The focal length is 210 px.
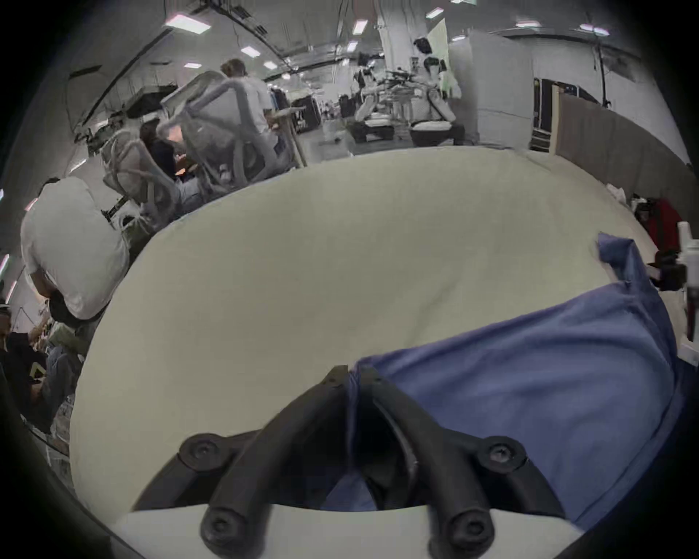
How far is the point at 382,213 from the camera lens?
13.14 inches

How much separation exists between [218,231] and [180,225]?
1.229 ft

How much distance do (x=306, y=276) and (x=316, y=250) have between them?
0.171 ft

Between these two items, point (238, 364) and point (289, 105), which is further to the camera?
point (289, 105)

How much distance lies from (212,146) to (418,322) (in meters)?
1.119

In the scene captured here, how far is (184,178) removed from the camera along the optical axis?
1000 millimetres

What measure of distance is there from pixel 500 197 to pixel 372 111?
11.263 ft

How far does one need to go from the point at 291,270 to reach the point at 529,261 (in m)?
0.329

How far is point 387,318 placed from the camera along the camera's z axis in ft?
0.656

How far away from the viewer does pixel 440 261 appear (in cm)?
23.9

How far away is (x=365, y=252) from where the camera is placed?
27.4 centimetres

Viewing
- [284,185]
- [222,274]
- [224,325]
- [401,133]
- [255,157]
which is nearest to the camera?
[224,325]

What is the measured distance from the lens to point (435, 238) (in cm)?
26.9

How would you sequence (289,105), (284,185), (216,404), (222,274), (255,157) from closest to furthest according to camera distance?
(216,404)
(222,274)
(284,185)
(255,157)
(289,105)

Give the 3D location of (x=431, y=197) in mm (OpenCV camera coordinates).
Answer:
(152, -153, 347)

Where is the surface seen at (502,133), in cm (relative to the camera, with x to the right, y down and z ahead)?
(209.5, -201.6, 185.6)

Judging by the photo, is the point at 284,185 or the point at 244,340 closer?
the point at 244,340

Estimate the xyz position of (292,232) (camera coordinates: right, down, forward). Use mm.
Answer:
(-100, -84, 348)

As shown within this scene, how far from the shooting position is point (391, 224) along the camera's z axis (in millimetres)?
310

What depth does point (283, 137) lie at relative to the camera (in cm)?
105.7

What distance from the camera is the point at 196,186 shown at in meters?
1.082

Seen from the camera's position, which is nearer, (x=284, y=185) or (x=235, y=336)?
(x=235, y=336)

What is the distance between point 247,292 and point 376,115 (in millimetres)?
3752
